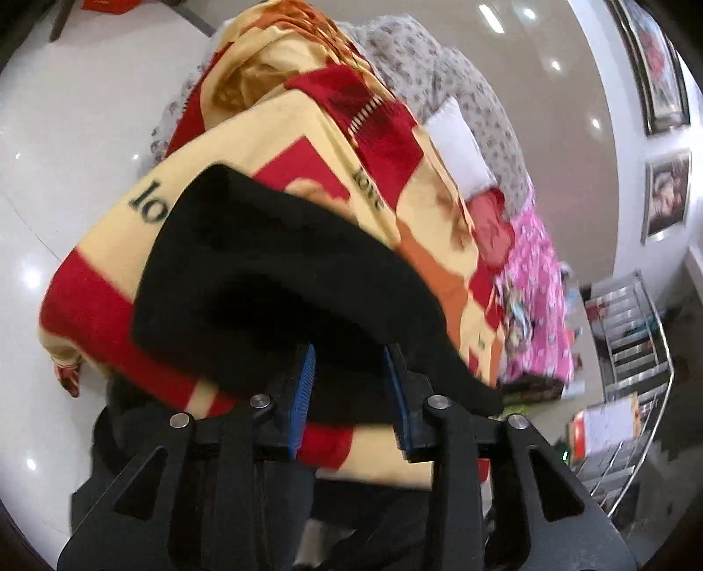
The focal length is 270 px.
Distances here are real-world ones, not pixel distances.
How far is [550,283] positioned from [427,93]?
1160 mm

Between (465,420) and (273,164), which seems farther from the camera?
(273,164)

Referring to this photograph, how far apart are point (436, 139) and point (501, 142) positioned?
0.381m

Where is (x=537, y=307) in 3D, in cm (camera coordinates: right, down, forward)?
(100.8, 10.9, 118.7)

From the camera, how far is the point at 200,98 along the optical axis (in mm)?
325

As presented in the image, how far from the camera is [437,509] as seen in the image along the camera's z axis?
41 millimetres

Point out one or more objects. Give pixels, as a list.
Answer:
- metal rack [633,352]
- pants [273,272]

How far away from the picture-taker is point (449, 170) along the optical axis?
872 mm

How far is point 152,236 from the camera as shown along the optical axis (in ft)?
0.385

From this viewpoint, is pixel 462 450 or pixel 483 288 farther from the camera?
pixel 483 288

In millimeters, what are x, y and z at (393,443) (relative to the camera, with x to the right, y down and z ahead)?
(45, 154, 232)

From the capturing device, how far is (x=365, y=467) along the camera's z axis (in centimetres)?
19.9

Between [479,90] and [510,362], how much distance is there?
48.32 inches

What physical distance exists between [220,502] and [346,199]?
0.285m

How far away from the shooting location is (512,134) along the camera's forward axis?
0.899 m

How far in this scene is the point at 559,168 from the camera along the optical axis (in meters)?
1.135

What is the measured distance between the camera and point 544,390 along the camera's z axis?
4.014ft

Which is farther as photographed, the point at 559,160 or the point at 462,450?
the point at 559,160
